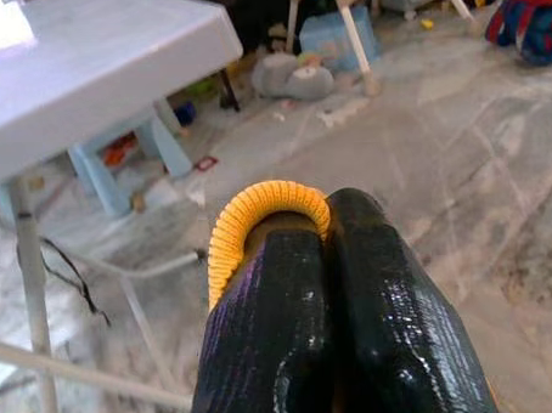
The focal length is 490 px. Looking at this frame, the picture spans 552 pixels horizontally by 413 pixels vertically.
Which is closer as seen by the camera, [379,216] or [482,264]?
[379,216]

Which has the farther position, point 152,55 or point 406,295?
point 152,55

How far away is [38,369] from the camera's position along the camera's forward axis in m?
0.706

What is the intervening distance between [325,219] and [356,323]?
27mm

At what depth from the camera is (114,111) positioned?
393mm

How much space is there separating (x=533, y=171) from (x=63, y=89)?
3.678ft

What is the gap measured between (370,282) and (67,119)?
0.369 metres

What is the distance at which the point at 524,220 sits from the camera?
3.518 ft

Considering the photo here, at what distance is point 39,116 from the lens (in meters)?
0.372

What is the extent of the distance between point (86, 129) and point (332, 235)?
1.158 ft

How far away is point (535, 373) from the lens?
82.6 cm

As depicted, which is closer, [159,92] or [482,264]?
[159,92]

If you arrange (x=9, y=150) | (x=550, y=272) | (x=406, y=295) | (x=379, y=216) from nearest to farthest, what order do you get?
(x=406, y=295) → (x=379, y=216) → (x=9, y=150) → (x=550, y=272)

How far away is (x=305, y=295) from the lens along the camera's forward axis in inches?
2.51

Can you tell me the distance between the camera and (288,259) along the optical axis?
0.069 m

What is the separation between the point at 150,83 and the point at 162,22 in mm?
76

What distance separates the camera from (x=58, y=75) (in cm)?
41.2

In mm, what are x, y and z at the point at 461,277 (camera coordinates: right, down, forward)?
(380, 146, 1010)

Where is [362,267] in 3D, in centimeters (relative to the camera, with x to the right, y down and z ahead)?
(1.2, 0.8, 6.8)

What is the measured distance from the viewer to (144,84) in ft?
1.297

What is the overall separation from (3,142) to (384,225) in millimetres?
368

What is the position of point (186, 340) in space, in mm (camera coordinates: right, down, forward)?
(-200, 302, 1112)

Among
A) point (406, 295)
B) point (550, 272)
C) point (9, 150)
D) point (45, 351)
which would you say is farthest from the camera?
point (550, 272)
